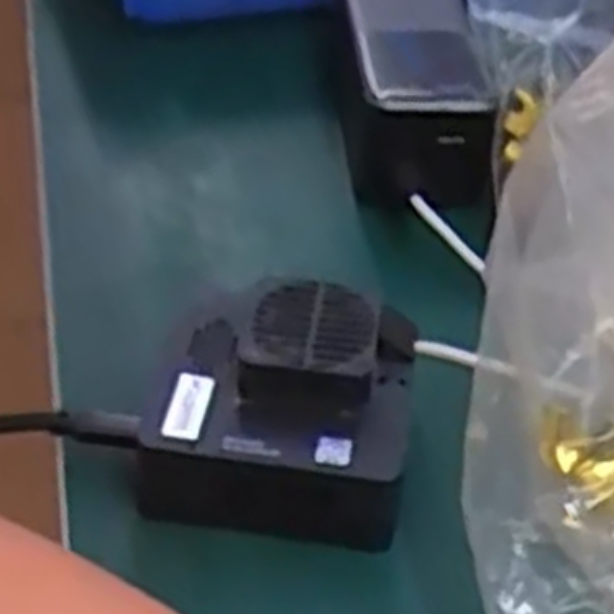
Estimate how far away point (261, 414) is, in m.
0.352
